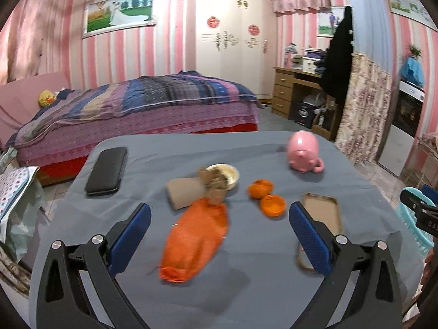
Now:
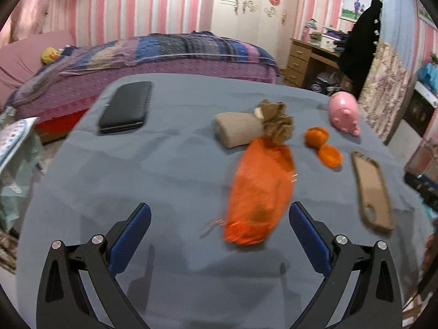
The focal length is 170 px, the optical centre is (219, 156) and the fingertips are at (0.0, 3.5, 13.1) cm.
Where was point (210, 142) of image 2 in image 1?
[163, 205]
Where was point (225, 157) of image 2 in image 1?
[172, 217]
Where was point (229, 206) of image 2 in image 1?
[164, 255]
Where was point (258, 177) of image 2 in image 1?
[187, 235]
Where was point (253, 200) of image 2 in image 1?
[179, 252]
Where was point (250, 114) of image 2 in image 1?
[195, 178]
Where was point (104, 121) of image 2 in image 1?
[89, 187]
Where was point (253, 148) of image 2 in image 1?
[191, 210]
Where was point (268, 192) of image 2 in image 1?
[191, 247]
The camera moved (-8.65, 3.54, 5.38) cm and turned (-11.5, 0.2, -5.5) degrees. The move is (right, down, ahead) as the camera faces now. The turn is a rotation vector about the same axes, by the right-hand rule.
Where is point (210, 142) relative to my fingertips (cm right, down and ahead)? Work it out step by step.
Match in image 1: (163, 205)
Lens distortion: too large to triangulate
Depth by eye ≈ 21.4 cm
Right of the camera = (x − centre x) × depth / focal length = (210 − 219) × 21.4 / 170 = -1.1 cm
Down from the camera = (y − centre y) × depth / focal length = (142 − 156) × 21.4 / 170 = -1.8 cm
Offset = (right, down, depth) − fingertips = (-1.1, -1.8, 21.4) − (0.0, 3.5, 13.1) = (-1.1, -5.3, 8.3) cm
Would closing now pinch that exact spot? no
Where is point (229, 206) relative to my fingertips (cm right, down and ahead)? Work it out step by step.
Match in image 1: (164, 255)
Lens distortion: too large to triangulate
Depth by eye ≈ 13.8 cm
Right of the camera = (x − centre x) × depth / focal length = (229 − 219) × 13.8 / 170 = 0.8 cm
Down from the camera = (y − centre y) × depth / focal length = (206 − 156) × 13.8 / 170 = 4.1 cm
Offset = (right, down, depth) − fingertips = (0.8, 4.1, 13.8) − (0.0, 3.5, 13.1) = (0.8, 0.6, 0.7) cm
Would closing now pinch that exact spot? maybe
